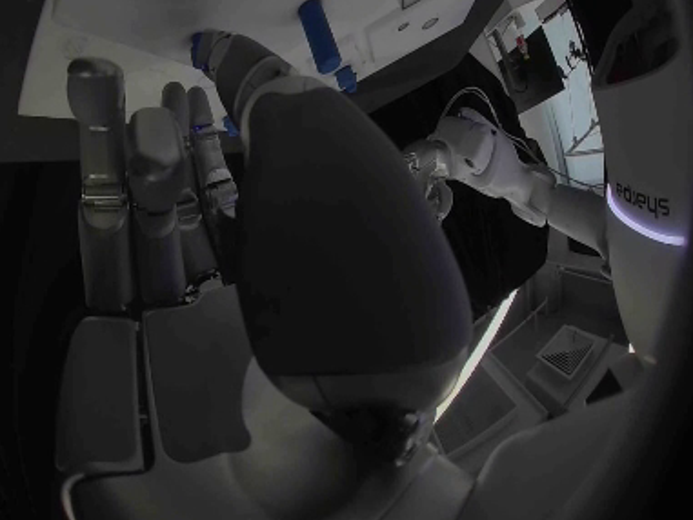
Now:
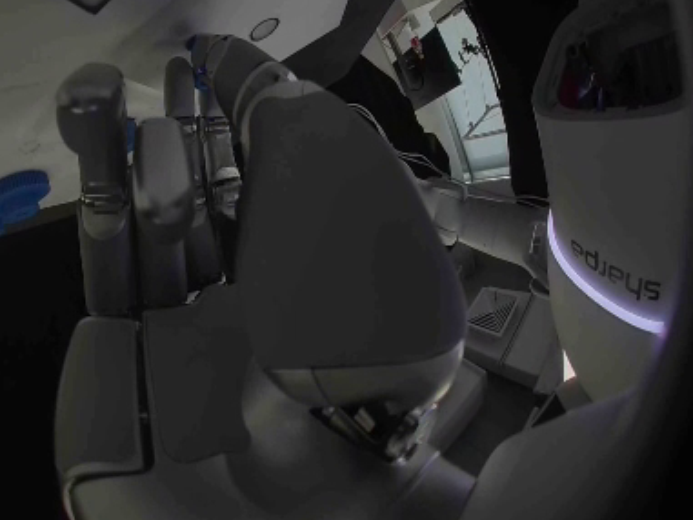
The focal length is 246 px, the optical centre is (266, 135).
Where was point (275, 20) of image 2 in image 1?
[435, 19]
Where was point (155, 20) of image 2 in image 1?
[396, 13]
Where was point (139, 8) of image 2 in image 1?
[393, 6]
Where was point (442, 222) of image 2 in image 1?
[537, 204]
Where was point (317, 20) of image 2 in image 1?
[452, 20]
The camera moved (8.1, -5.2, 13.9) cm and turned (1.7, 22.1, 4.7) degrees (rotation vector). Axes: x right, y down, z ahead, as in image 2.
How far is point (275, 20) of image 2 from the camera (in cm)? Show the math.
Match in image 1: (435, 19)
Lens distortion: too large to triangulate
Depth ≈ 16.0 cm
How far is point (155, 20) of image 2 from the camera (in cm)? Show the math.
Match in image 1: (396, 13)
Lens distortion: too large to triangulate
Depth ≈ 10.1 cm
